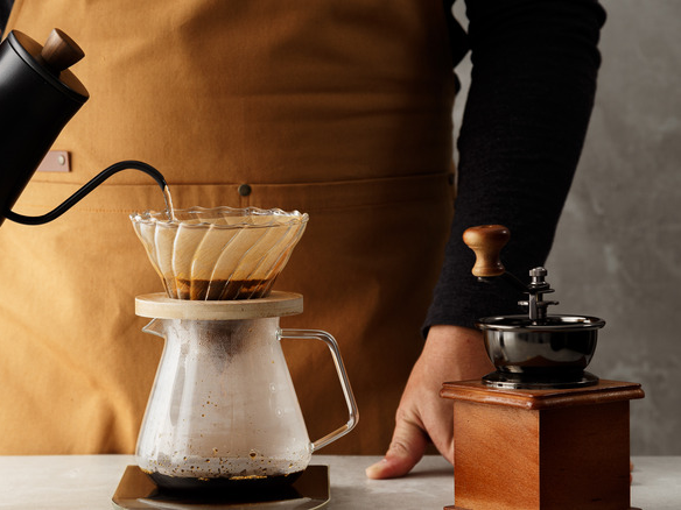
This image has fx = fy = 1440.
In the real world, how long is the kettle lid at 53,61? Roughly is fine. ~0.07 m
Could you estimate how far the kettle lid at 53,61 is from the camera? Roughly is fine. ~0.95 m
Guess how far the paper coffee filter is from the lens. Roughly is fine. ~0.97 m
